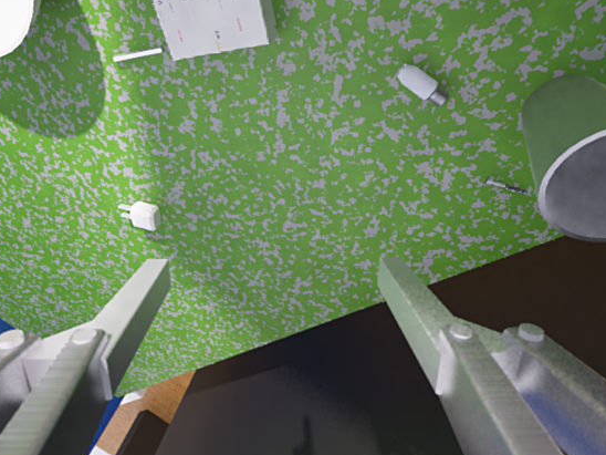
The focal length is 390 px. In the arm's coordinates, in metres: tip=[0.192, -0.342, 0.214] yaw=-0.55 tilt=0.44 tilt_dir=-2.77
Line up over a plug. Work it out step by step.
Plug: pixel (422, 84)
Where the gripper would land: (356, 64)
Offset right in the image ~ 0.051 m
Offset up in the image ~ -0.006 m
Image right, in the arm's axes = (cos(yaw), sin(yaw)) = (cos(-0.55), sin(-0.55)) = (0.853, -0.523)
Image up, in the arm's axes = (-sin(yaw), cos(yaw)) = (0.523, 0.853)
Move = offset right * image right + offset up * image up = 0.051 * (0.853, -0.523) + (-0.006) * (0.523, 0.853) = (0.040, -0.032) m
New position = tip + move = (0.192, -0.342) + (0.040, -0.032) = (0.232, -0.374) m
Distance to move = sqrt(0.040**2 + (-0.032)**2) = 0.051 m
Lined up to begin with (within 0.02 m)? 0.051 >= 0.02, so no
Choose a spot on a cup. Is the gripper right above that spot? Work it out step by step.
Cup: pixel (593, 172)
Where the gripper would land: (356, 64)
Offset right in the image ~ 0.169 m
Offset up in the image ~ -0.043 m
Image right, in the arm's axes = (cos(yaw), sin(yaw)) = (cos(-0.55), sin(-0.55)) = (0.853, -0.523)
Image up, in the arm's axes = (-sin(yaw), cos(yaw)) = (0.523, 0.853)
Move = offset right * image right + offset up * image up = 0.169 * (0.853, -0.523) + (-0.043) * (0.523, 0.853) = (0.122, -0.125) m
New position = tip + move = (0.192, -0.342) + (0.122, -0.125) = (0.314, -0.467) m
Distance to move = sqrt(0.122**2 + (-0.125)**2) = 0.175 m
Lined up (within 0.02 m)? 0.175 >= 0.02, so no
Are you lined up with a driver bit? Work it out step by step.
Driver bit: pixel (138, 53)
Where the gripper would land: (356, 64)
Offset right in the image ~ -0.189 m
Offset up in the image ~ -0.006 m (as if seen from straight overhead; perspective puts the point's pixel above the landing spot)
Image right, in the arm's axes = (cos(yaw), sin(yaw)) = (cos(-0.55), sin(-0.55)) = (0.853, -0.523)
Image up, in the arm's axes = (-sin(yaw), cos(yaw)) = (0.523, 0.853)
Move = offset right * image right + offset up * image up = -0.189 * (0.853, -0.523) + (-0.006) * (0.523, 0.853) = (-0.164, 0.094) m
New position = tip + move = (0.192, -0.342) + (-0.164, 0.094) = (0.028, -0.248) m
Distance to move = sqrt((-0.164)**2 + 0.094**2) = 0.189 m
Lined up (within 0.02 m)? 0.189 >= 0.02, so no
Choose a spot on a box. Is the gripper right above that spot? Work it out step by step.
Box: pixel (210, 3)
Where the gripper would land: (356, 64)
Offset right in the image ~ -0.107 m
Offset up in the image ~ 0.040 m
Image right, in the arm's axes = (cos(yaw), sin(yaw)) = (cos(-0.55), sin(-0.55)) = (0.853, -0.523)
Image up, in the arm's axes = (-sin(yaw), cos(yaw)) = (0.523, 0.853)
Move = offset right * image right + offset up * image up = -0.107 * (0.853, -0.523) + 0.040 * (0.523, 0.853) = (-0.070, 0.090) m
New position = tip + move = (0.192, -0.342) + (-0.070, 0.090) = (0.122, -0.252) m
Distance to move = sqrt((-0.070)**2 + 0.090**2) = 0.114 m
Lined up (within 0.02 m)? 0.114 >= 0.02, so no
